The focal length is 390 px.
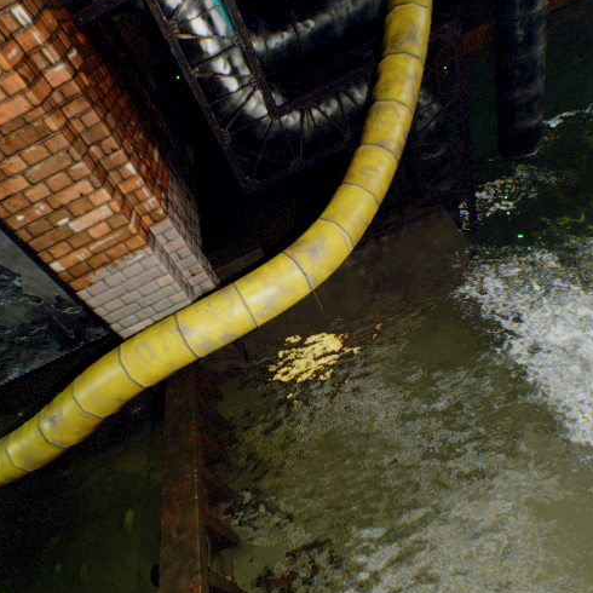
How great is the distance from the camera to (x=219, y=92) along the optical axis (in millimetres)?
3893

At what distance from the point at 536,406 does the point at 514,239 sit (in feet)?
18.0

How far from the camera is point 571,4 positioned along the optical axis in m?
10.3

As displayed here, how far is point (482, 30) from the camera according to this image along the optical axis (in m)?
10.2

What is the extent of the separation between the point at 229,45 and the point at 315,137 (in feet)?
4.16

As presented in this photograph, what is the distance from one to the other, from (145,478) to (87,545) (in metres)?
0.77

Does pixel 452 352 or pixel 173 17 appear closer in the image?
pixel 452 352

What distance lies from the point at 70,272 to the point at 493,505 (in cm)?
319

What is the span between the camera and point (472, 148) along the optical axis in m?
12.2

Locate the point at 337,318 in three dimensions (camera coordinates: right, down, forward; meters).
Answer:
(0.37, 0.20, 3.59)

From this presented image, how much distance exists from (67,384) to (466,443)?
3786 mm

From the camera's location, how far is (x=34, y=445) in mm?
3124

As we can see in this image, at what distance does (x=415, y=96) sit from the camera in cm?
362

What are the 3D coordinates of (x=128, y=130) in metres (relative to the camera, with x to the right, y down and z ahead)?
(-1.49, -1.48, 3.38)

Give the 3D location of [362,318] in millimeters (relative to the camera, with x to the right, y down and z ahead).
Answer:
(592, 201, 3526)

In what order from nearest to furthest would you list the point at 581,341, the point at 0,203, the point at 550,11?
1. the point at 0,203
2. the point at 581,341
3. the point at 550,11

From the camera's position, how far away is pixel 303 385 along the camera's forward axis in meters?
3.31

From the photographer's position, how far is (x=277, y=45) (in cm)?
459

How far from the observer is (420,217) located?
3794 mm

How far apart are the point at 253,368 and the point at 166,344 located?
984 mm

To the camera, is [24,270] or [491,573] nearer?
[491,573]

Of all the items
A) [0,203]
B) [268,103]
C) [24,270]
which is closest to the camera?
[0,203]

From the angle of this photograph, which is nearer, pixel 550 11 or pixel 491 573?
pixel 491 573
